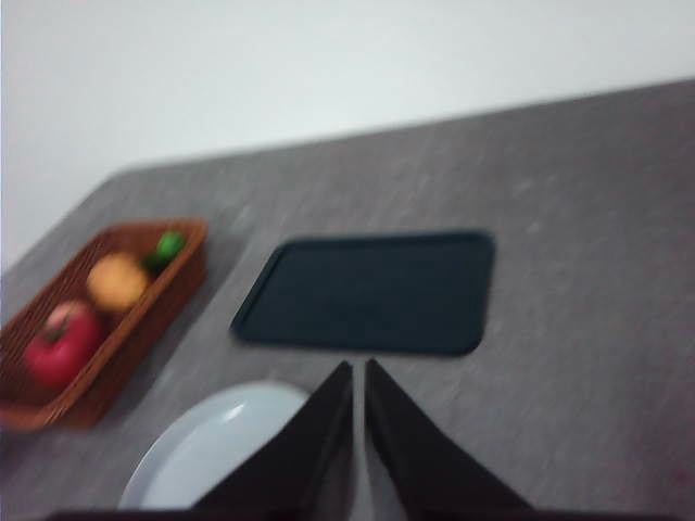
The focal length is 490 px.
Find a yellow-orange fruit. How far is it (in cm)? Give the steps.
Position in the image: (117, 281)
Endpoints: (95, 303), (138, 260)
Apparent span = √((138 − 95)² + (303 − 260)²) = 61 px
Real span ≈ 7.1 cm
Distance = focal length × real span ÷ apparent span = 490 × 7.1 ÷ 61 = 57.0 cm
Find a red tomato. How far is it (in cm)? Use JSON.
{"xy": [60, 344], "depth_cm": 49.2}
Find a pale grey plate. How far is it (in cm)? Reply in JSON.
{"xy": [206, 445], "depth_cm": 43.0}
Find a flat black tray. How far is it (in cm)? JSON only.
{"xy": [369, 292], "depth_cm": 50.6}
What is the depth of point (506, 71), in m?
0.674
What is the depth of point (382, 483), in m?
0.096
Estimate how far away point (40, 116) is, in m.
0.944
